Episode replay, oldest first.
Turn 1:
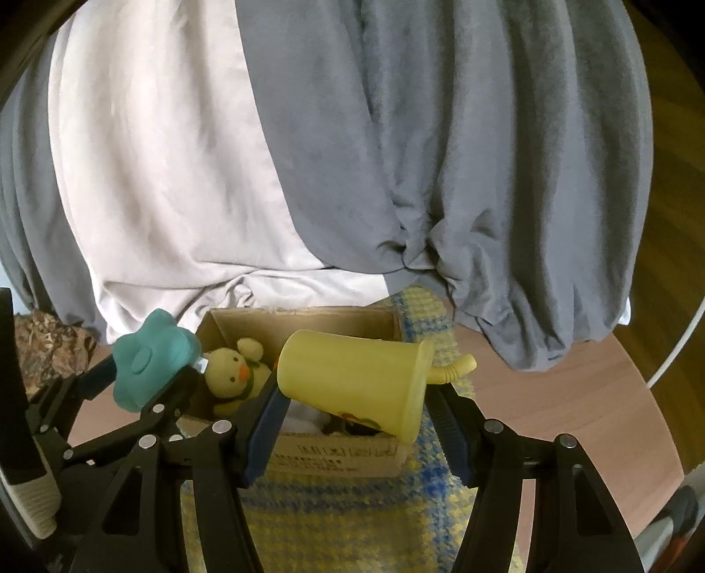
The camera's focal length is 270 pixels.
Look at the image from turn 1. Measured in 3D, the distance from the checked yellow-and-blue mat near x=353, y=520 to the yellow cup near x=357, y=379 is two hundred sixty-nine millimetres.
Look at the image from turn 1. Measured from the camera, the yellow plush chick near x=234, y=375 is two hundred seventy-four millimetres away.
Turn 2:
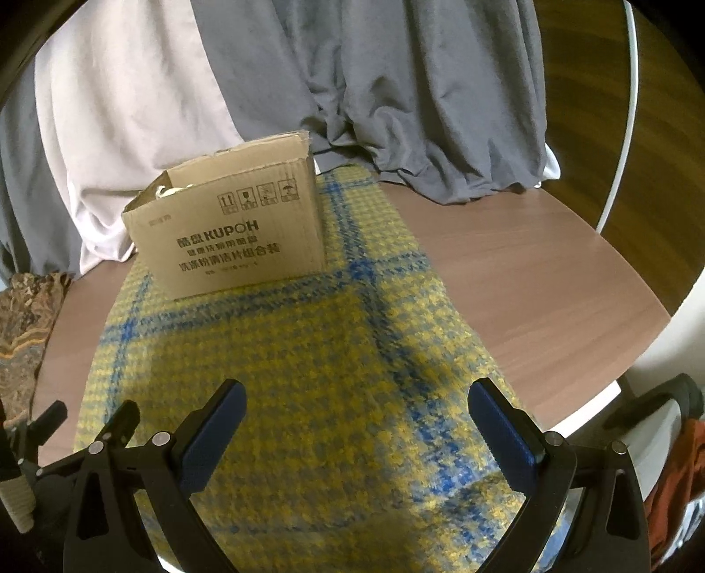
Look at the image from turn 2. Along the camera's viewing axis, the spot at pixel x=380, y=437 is one hundred ninety-eight millimetres out.
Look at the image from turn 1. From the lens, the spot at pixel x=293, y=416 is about two hundred ninety-five millimetres away.
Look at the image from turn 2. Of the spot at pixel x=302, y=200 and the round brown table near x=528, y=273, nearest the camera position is the spot at pixel x=302, y=200.
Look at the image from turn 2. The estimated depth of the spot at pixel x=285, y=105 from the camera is four hundred two millimetres.
